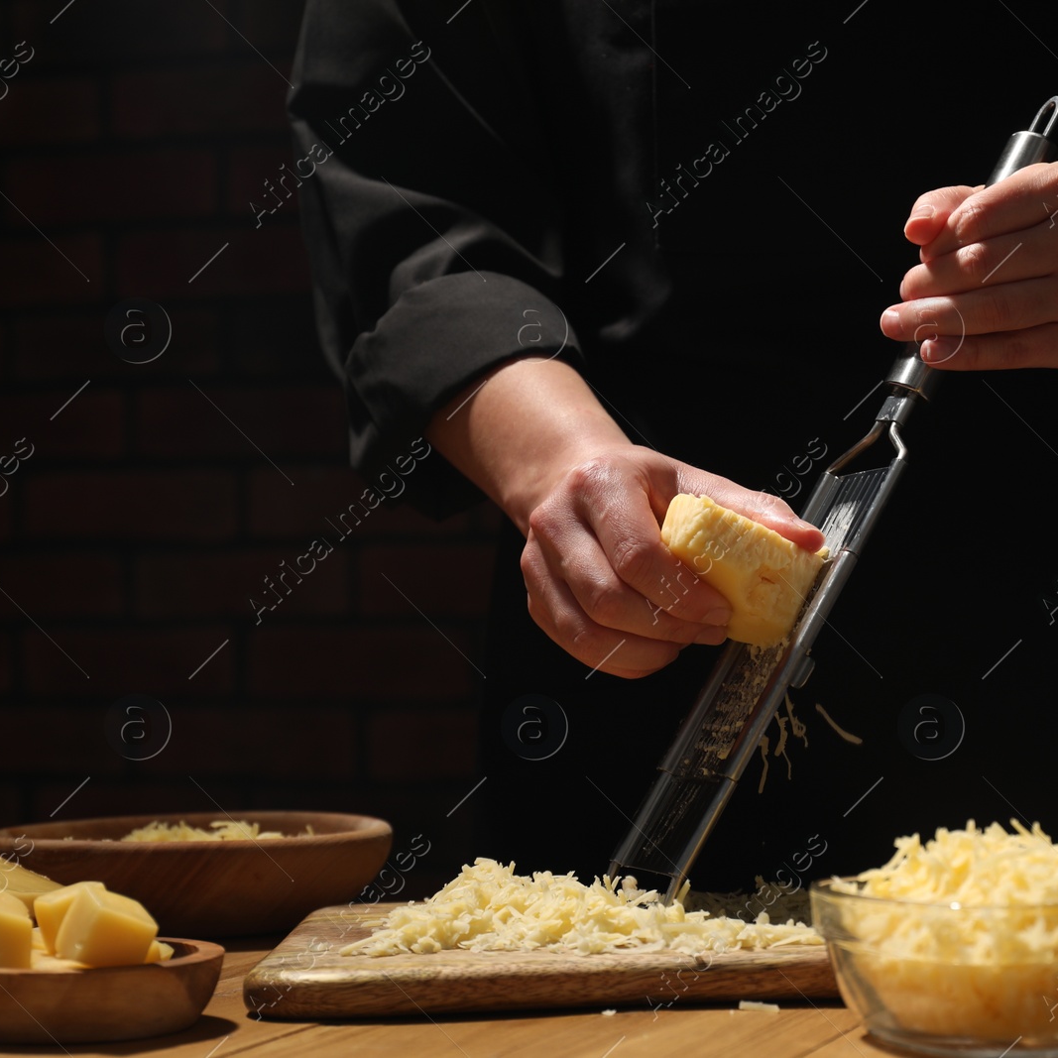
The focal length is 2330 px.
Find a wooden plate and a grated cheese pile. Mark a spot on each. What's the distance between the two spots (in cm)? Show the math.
Wooden plate: at (510, 976), depth ≈ 92.5 cm
Grated cheese pile: at (560, 919), depth ≈ 97.6 cm
Offset in the image plane ≈ 2.2 cm
Depth offset = 97.6 - 92.5 = 5.1 cm
Straight-line distance = √(offset in the image plane² + depth offset²) = √(2.2² + 5.1²) = 5.6 cm
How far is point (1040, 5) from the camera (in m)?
1.255
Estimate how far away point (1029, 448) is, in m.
1.262
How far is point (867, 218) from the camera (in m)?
1.265
